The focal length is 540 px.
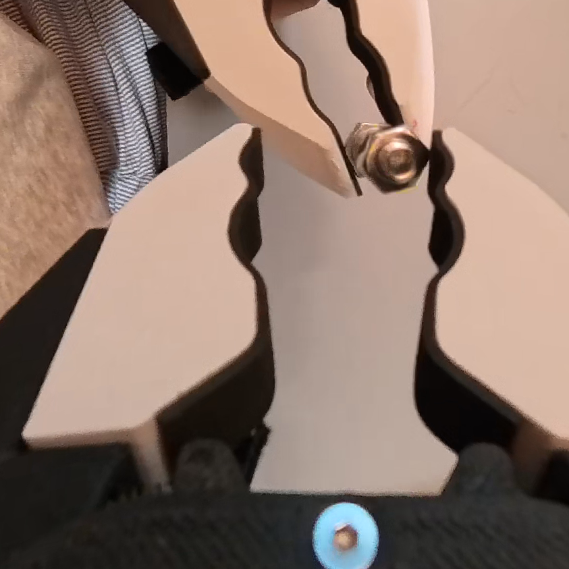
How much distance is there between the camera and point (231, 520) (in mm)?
59

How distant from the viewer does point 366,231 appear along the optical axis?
0.27m

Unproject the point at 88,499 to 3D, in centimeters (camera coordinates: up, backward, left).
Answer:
(-2.1, -6.6, 1.9)

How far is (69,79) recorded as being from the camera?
31.1 centimetres

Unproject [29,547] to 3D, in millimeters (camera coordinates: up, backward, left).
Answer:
(-24, -63, 24)

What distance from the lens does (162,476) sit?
7.5 centimetres

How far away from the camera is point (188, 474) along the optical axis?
0.07 meters

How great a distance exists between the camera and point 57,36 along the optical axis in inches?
12.21

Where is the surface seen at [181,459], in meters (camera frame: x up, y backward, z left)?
(-0.018, -0.067, 0.010)

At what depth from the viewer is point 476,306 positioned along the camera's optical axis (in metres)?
0.08

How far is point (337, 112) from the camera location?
26.4 centimetres

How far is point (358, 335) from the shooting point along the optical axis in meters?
0.28
